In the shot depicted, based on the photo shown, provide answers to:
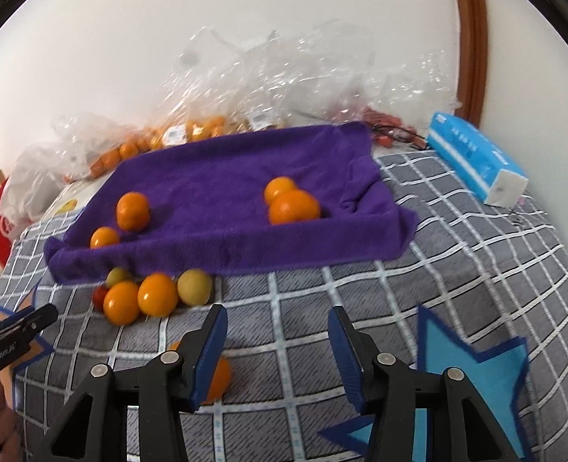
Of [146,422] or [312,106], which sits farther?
[312,106]

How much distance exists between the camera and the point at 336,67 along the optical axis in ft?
0.94

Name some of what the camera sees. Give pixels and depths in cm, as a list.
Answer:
- blue tissue pack (475, 157): 22.6 cm
- purple towel (232, 184): 27.9 cm

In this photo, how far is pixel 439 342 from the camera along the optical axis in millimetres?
127

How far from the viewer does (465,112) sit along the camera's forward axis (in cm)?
42.7

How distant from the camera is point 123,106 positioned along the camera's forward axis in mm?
414

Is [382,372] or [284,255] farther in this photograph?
[284,255]

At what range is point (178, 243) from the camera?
16.9 cm

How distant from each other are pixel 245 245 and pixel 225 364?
8.4 centimetres

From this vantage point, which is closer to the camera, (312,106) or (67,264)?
(67,264)

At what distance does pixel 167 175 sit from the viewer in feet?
1.03

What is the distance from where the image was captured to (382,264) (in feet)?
0.60

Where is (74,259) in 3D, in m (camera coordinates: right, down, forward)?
(-0.192, 0.022, 0.164)

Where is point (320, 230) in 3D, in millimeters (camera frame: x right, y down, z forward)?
(26, -1, 172)

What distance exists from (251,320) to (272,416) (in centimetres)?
6.7

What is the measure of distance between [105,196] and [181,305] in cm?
20.8

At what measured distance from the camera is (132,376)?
0.197ft

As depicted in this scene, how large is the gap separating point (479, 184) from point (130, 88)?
0.65 metres
